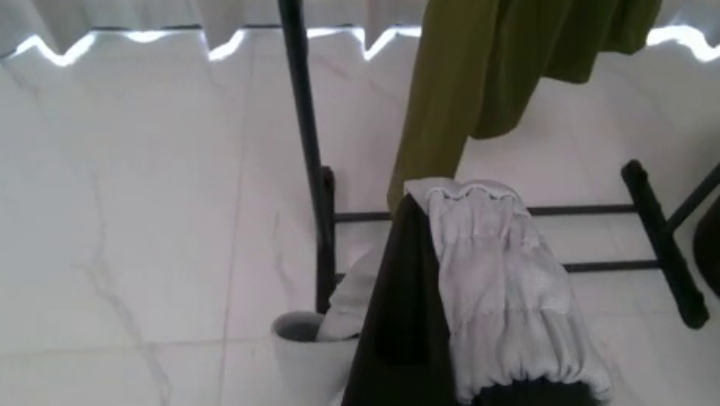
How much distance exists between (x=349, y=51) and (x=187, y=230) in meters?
0.63

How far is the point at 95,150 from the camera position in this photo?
3.796 ft

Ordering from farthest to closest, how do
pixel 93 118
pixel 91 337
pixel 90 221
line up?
1. pixel 93 118
2. pixel 90 221
3. pixel 91 337

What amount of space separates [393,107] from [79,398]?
86.7cm

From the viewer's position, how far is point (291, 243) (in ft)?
3.38

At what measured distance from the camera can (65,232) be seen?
104.2 centimetres

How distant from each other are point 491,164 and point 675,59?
0.69 metres

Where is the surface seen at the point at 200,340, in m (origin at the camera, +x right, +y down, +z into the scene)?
(-0.279, 0.243, 0.917)

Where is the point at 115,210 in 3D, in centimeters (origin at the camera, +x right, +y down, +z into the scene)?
(-49.1, 1.5, 107.1)

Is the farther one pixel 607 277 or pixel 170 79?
pixel 170 79

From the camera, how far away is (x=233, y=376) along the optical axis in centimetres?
88.1

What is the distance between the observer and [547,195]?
3.634ft

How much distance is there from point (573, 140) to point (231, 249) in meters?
0.81

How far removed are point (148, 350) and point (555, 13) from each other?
2.714 feet

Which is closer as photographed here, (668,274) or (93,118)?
(668,274)

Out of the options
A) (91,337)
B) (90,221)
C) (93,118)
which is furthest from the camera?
(93,118)

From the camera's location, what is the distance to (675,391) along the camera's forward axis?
863mm

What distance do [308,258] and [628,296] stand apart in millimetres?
633

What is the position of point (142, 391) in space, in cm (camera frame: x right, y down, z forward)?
(-36.1, 31.4, 86.8)

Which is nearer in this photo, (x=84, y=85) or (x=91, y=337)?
(x=91, y=337)

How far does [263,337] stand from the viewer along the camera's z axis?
918 millimetres

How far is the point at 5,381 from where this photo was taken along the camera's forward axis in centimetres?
88.1

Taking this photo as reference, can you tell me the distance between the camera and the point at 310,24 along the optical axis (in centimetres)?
134.0
